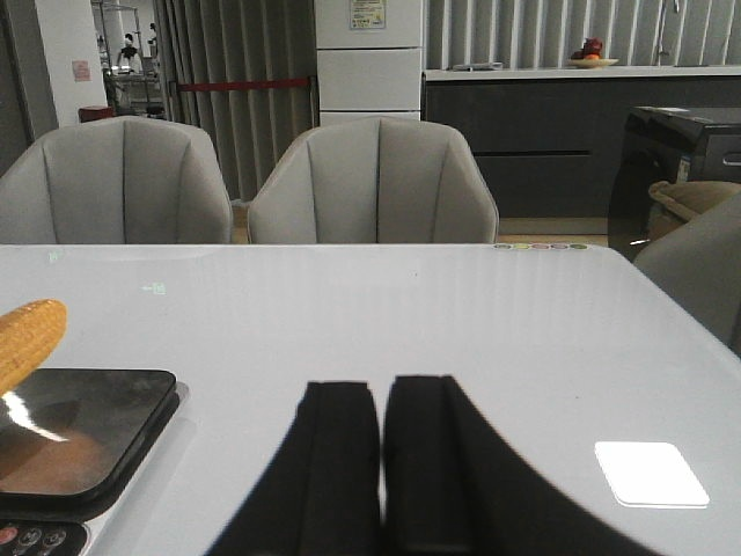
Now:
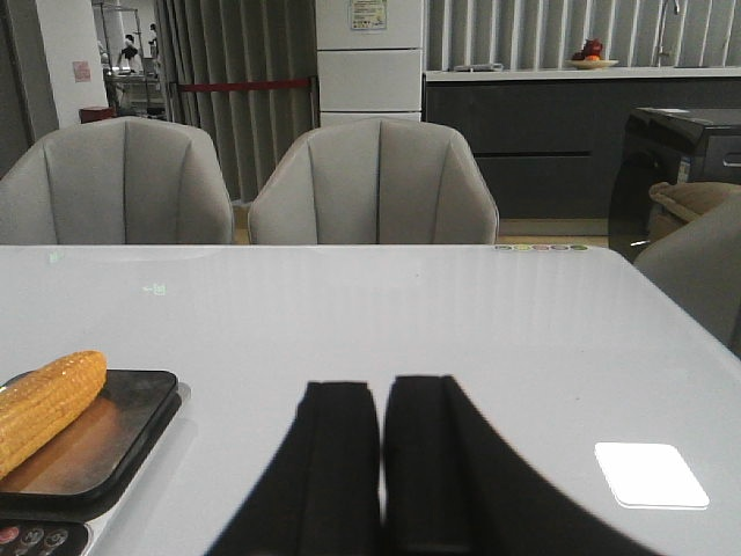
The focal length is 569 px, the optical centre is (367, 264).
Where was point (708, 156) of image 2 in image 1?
[707, 156]
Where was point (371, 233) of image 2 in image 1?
[370, 232]
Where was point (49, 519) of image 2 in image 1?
[46, 519]
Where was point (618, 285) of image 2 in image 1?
[618, 284]
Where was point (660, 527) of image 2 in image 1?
[660, 526]
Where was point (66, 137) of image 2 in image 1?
[65, 136]
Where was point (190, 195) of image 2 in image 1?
[189, 194]
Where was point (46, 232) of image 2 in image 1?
[45, 231]
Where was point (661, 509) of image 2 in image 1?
[661, 508]
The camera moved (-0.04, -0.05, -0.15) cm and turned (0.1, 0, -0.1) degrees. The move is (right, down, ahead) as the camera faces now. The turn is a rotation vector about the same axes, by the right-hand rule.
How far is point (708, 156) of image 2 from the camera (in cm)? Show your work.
Match in image 1: (707, 156)
Lens distortion: small
With the camera's turn undone = (707, 156) rotated by (-0.1, 0, 0.1) degrees = (707, 158)
Parallax in y = 158 − 156 = 2 px, too small to triangulate
Depth ≈ 154.9 cm
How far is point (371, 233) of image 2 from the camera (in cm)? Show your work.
Match in image 1: (370, 232)
Lens distortion: small
With the camera's turn undone = (370, 232) rotated by (-0.1, 0, 0.1) degrees = (370, 233)
Parallax in x = 370 − 371 = -1 px, too small to triangulate
Depth ≈ 117.0 cm
